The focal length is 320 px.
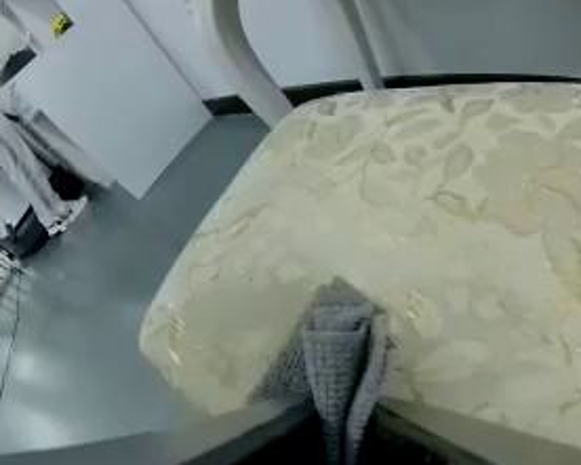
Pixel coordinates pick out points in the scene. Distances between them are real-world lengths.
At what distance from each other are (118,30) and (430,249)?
1659mm

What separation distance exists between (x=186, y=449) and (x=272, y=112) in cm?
61.3

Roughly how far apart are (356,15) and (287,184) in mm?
721

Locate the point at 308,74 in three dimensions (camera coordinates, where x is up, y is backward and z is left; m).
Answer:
(0.542, -1.030, -0.049)

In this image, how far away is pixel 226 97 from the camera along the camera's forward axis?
143.7 cm

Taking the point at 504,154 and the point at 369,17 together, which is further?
the point at 369,17

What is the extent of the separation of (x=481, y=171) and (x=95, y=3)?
1.679m

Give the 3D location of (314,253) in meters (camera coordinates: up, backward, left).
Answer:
(-0.010, -0.151, -0.011)

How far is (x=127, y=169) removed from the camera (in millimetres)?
1422

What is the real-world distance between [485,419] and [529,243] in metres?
0.066

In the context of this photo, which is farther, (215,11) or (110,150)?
(110,150)

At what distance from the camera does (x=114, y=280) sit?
1242mm

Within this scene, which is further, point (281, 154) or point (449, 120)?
point (281, 154)

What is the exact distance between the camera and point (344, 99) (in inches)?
8.92

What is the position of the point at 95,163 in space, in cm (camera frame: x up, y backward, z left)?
(31.0, -136.0, 88.7)

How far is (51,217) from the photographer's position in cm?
184.5

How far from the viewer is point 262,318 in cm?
14.7

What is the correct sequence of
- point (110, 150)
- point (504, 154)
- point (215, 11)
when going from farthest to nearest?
point (110, 150) > point (215, 11) > point (504, 154)

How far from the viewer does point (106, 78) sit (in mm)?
1271

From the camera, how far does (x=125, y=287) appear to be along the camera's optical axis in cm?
117.6

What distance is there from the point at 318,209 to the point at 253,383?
0.302 ft

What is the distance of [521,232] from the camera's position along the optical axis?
10.2 cm

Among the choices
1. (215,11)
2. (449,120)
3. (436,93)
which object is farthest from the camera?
(215,11)
